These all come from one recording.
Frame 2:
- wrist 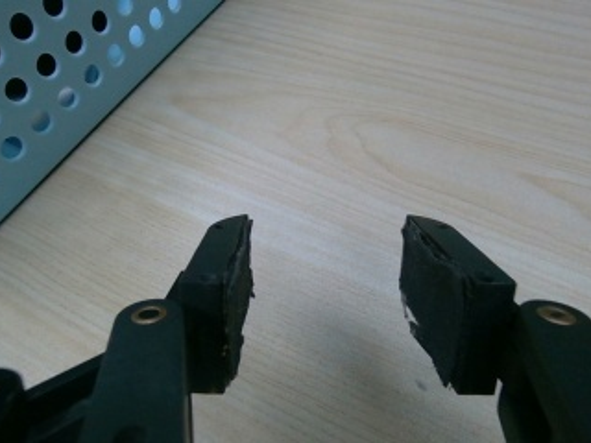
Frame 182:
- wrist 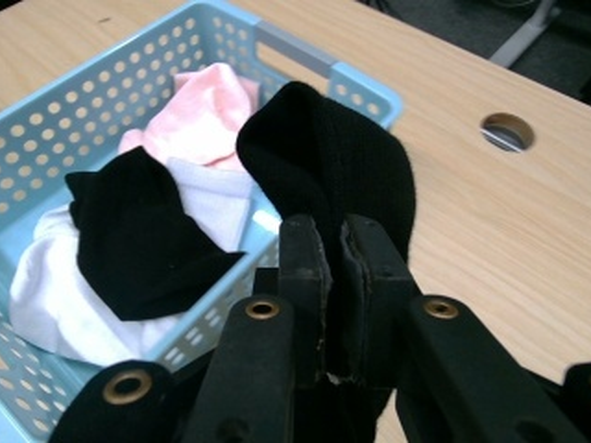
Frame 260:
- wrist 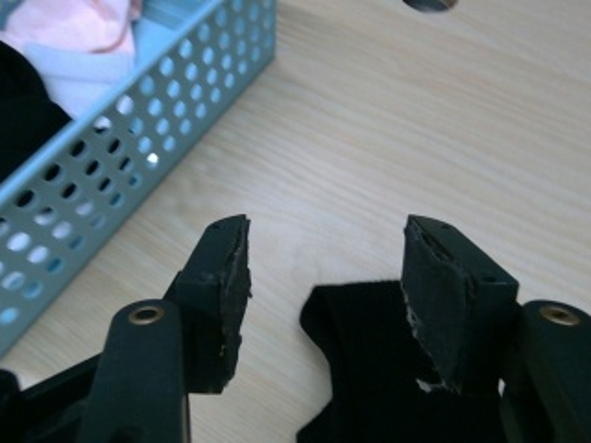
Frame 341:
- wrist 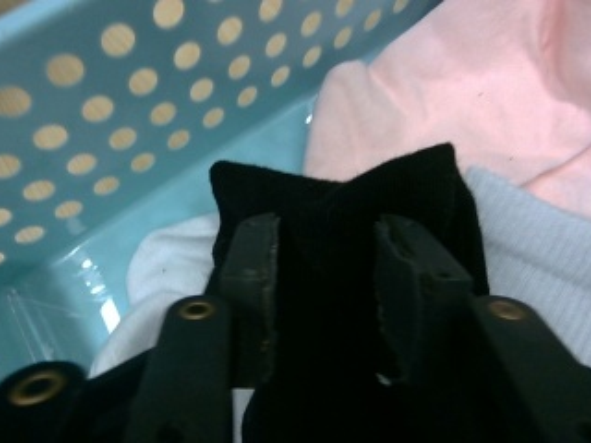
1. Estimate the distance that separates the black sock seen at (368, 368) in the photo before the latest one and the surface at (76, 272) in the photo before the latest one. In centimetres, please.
Roughly 16.3 cm.
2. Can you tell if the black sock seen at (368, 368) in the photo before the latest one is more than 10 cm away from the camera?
Yes
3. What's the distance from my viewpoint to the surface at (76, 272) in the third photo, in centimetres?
That's 21.7 cm.
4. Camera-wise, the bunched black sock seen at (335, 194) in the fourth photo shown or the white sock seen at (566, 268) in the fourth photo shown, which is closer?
That's the bunched black sock.
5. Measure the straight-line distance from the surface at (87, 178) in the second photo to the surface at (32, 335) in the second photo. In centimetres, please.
About 11.4 cm.
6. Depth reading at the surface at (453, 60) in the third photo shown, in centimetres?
The depth is 30.0 cm.
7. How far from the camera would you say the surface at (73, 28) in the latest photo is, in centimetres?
About 9.2 cm.
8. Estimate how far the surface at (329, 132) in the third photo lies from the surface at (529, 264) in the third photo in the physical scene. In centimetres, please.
I'd say 14.4 cm.
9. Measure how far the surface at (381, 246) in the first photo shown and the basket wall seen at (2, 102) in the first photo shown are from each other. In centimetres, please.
Looks like 14.3 cm.
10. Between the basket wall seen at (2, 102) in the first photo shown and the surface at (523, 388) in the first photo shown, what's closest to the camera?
The surface at (523, 388) in the first photo shown is closer to the camera.
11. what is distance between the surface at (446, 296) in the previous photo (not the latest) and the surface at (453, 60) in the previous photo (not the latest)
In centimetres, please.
Around 27.4 cm.
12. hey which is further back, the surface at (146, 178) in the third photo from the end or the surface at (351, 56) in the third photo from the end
the surface at (351, 56) in the third photo from the end
